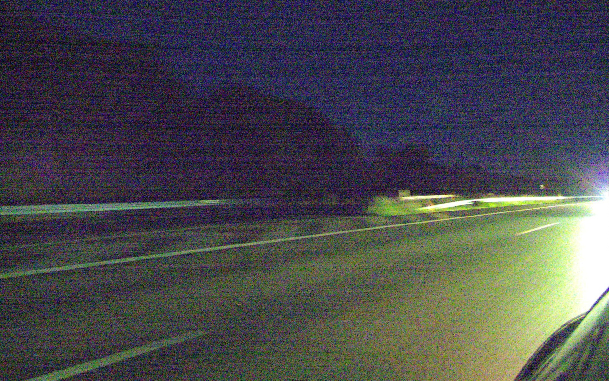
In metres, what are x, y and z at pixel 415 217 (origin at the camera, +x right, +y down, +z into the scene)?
(6.00, 1.52, 16.36)

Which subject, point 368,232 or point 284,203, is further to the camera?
point 284,203

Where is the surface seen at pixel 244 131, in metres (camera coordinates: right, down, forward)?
(-4.48, -4.23, 25.27)

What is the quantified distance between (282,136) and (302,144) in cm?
358

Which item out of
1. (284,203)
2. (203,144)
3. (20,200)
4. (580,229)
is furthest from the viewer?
(284,203)

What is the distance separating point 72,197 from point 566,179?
91155mm

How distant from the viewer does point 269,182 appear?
26.9 metres

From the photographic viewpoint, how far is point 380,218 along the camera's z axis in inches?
596

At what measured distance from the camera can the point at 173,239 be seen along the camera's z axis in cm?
876

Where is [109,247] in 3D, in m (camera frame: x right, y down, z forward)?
(-4.56, 1.40, 7.53)

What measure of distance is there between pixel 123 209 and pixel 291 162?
1531cm

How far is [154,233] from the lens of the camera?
973 centimetres

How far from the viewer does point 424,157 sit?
194 feet

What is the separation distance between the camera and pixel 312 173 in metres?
31.4

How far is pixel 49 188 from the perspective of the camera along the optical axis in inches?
613

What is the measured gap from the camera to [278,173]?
27236 millimetres

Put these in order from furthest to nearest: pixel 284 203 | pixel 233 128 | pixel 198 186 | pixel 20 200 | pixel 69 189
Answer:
pixel 284 203 > pixel 233 128 > pixel 198 186 > pixel 69 189 > pixel 20 200

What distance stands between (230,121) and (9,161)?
42.5 feet

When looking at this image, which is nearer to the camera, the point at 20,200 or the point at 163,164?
the point at 20,200

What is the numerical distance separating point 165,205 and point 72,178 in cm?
418

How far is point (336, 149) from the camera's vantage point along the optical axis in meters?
34.9

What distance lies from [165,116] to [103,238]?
12032mm

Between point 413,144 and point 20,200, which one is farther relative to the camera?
point 413,144
